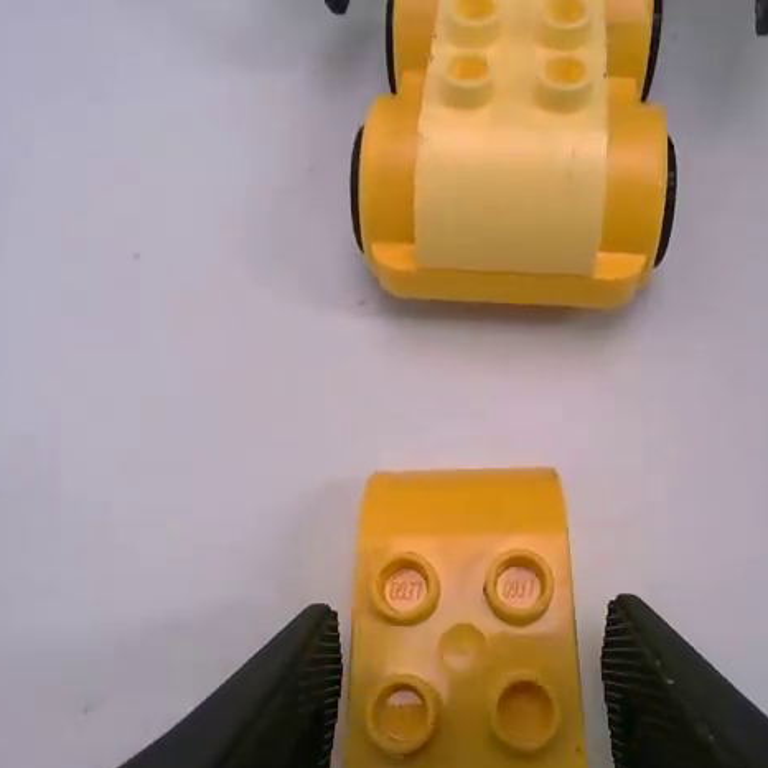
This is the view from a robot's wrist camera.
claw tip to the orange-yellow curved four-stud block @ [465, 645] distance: 0.8 cm.
